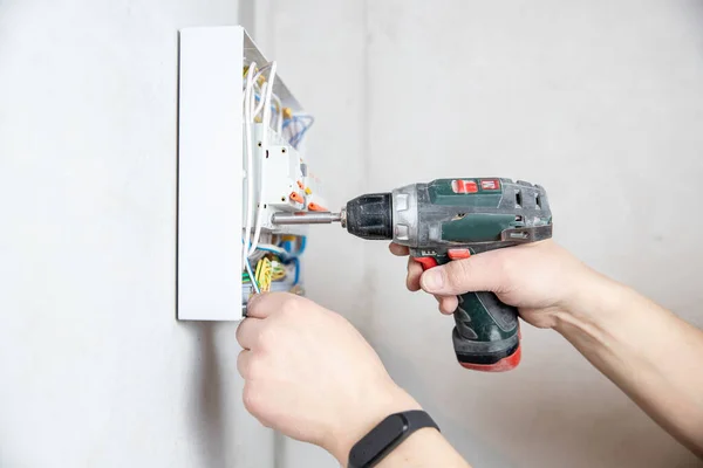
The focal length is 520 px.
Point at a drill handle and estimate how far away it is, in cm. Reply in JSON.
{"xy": [483, 329], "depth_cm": 47.3}
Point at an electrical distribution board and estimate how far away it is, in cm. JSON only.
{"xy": [238, 176], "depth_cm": 40.2}
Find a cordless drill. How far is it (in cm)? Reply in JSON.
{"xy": [451, 239], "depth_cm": 42.7}
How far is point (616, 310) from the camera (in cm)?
47.0
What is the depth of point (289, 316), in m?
0.36
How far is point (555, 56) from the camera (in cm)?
66.4
